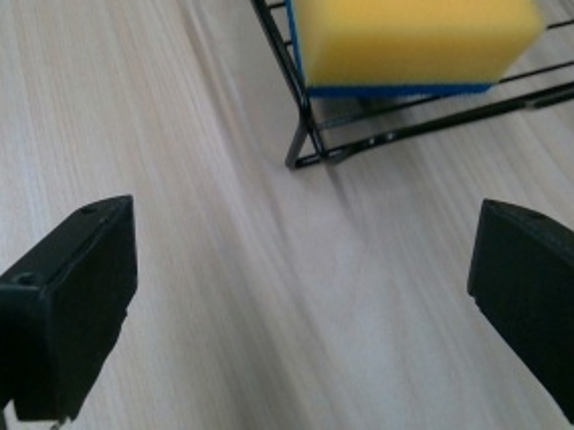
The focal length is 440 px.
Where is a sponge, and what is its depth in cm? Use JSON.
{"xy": [417, 21], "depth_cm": 12.7}
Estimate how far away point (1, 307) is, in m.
0.06
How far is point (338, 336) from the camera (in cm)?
15.5
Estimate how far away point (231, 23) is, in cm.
20.2
